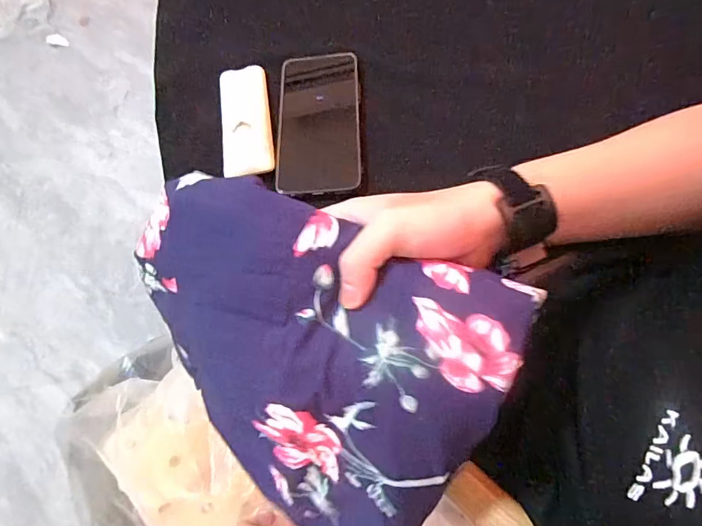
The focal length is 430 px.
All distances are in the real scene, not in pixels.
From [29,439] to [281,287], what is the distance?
114.2 cm

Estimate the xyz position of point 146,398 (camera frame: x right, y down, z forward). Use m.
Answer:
(-0.316, 0.209, 0.669)

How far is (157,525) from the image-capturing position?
644 millimetres

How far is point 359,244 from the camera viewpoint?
0.836 feet

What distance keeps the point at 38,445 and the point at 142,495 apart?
595 millimetres

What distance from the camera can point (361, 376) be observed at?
25.6cm

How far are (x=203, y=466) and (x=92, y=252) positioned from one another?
2.788 ft

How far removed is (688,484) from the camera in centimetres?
16.9

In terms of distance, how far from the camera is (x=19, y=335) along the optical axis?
1.19m

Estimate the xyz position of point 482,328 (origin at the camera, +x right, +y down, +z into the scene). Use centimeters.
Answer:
(7.3, 3.6, 24.1)

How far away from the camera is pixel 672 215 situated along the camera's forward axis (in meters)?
0.30

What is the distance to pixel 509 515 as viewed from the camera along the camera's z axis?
0.32 m

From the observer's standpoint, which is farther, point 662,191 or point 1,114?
point 1,114

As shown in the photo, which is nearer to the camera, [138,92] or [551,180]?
[551,180]

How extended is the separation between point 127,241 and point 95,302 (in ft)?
0.62

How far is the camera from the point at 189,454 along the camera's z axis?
2.237 feet

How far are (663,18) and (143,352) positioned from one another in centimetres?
94.5

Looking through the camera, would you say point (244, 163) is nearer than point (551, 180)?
No

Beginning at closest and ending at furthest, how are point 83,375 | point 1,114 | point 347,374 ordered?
point 347,374, point 83,375, point 1,114

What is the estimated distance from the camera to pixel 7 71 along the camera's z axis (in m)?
1.55

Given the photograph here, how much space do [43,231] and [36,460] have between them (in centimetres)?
66.8

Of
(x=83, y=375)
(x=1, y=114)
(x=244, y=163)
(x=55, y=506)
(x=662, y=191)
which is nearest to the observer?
(x=662, y=191)

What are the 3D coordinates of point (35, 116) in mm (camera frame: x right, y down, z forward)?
(-1080, -503, 1484)
